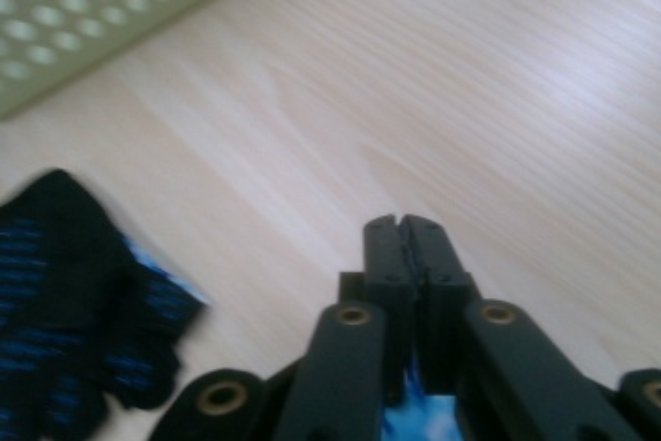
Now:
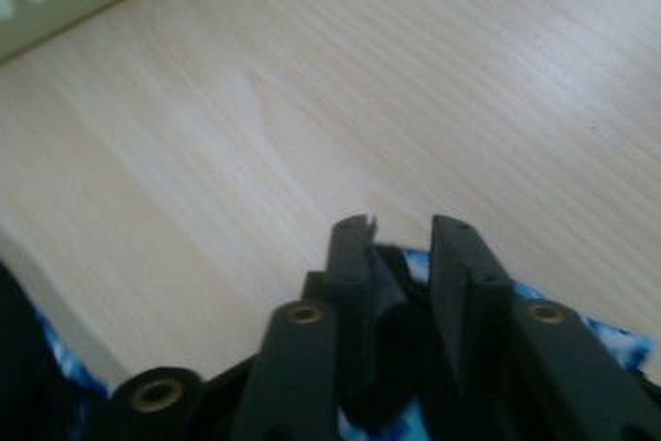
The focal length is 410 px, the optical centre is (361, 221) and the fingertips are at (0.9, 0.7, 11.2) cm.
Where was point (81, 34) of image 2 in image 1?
[144, 50]
